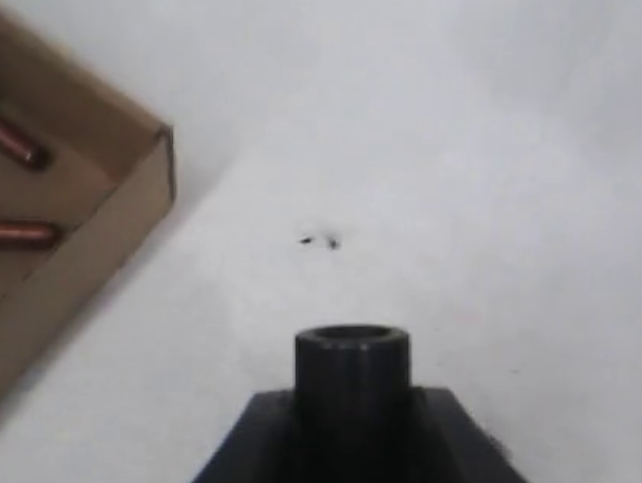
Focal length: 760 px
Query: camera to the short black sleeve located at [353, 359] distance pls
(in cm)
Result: Somewhere near 10.7 cm.
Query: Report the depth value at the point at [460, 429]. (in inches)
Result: The camera is 3.9 in from the point at [460, 429].
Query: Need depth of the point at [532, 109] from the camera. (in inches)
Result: Roughly 12.3 in.
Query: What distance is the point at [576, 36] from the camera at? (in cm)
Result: 32.8 cm or so.
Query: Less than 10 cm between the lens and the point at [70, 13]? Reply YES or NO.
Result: NO.
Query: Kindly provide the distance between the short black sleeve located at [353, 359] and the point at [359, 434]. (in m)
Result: Around 0.010 m, point to point.
